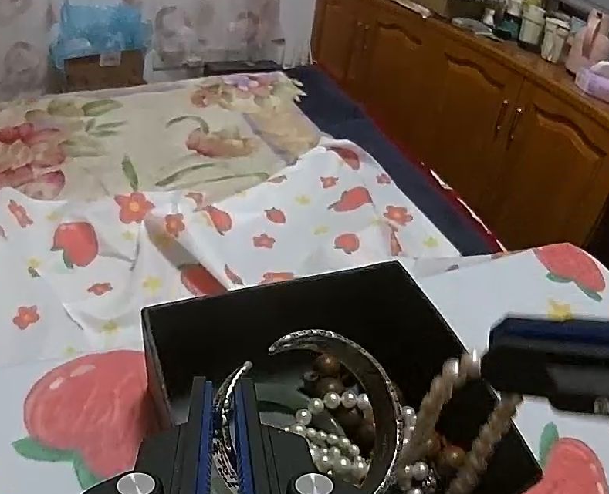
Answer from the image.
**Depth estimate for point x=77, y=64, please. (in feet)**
approx. 4.8 ft

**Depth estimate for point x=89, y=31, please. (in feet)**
approx. 5.1 ft

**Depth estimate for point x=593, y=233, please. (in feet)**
approx. 3.9 ft

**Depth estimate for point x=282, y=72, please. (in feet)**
approx. 4.5 ft

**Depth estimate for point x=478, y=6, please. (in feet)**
approx. 4.8 ft

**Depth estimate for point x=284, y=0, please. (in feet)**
approx. 6.4 ft

